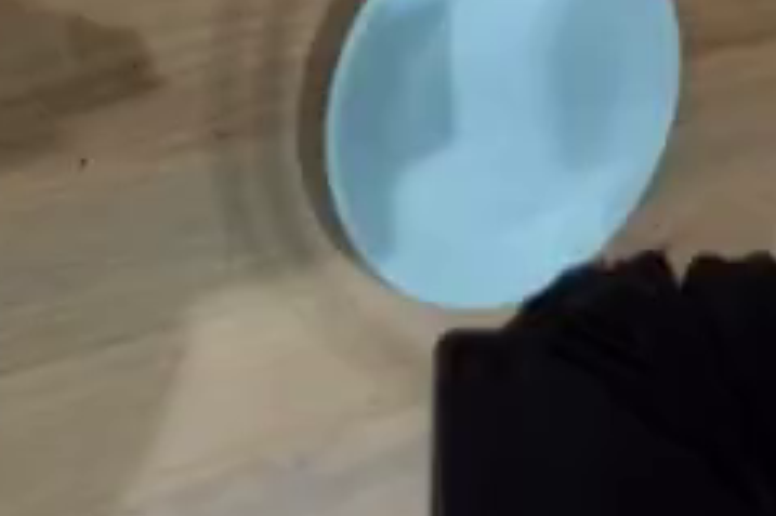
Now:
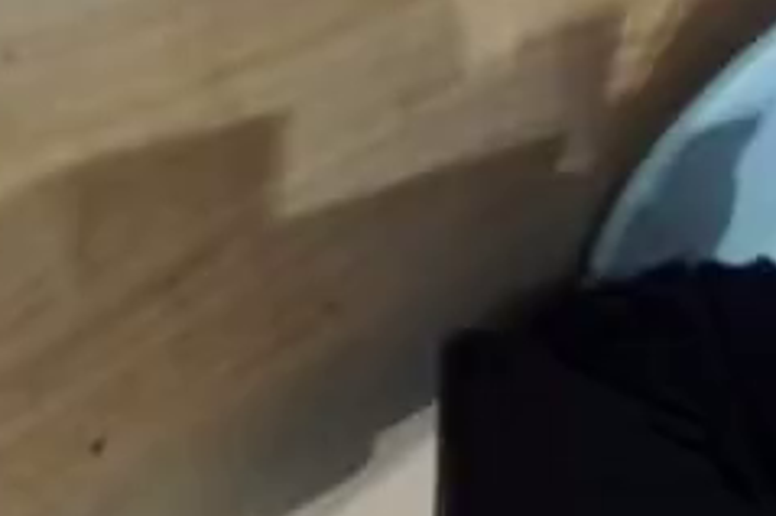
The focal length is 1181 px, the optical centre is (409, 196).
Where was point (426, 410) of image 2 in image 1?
[306, 254]
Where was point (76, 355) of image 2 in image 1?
[71, 96]
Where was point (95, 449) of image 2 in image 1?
[83, 166]
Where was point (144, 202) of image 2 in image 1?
[105, 22]
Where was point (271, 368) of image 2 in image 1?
[184, 159]
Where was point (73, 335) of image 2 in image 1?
[70, 84]
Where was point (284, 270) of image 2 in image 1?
[187, 95]
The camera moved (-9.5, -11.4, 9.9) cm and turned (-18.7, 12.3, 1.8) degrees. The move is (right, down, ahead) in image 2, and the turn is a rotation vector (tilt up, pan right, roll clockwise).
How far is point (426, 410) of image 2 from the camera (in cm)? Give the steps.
Same point in image 1: (306, 254)
Lens distortion: small
Corrected for the turn = (306, 254) rotated by (18.7, -12.3, -1.8) degrees = (25, -140)
Parallax in y = -140 - 410 = -550 px
Pixels from centre = -140 - 196 = -336 px
Depth = (focal length × move down - pixels from centre × move ahead) / parallax = (1181 × (-11.4) - (-336) × 9.9) / (-550) = (-13463.4 - (-3326.4)) / (-550) = -10137 / (-550) = 18.4 cm
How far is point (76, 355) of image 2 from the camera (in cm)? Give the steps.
Same point in image 1: (71, 96)
Lens distortion: small
Corrected for the turn = (71, 96) rotated by (18.7, -12.3, -1.8) degrees = (-286, -334)
Parallax in y = -334 - 355 = -689 px
Pixels from centre = -334 - 196 = -530 px
Depth = (focal length × move down - pixels from centre × move ahead) / parallax = (1181 × (-11.4) - (-530) × 9.9) / (-689) = (-13463.4 - (-5247)) / (-689) = -8216.4 / (-689) = 11.9 cm
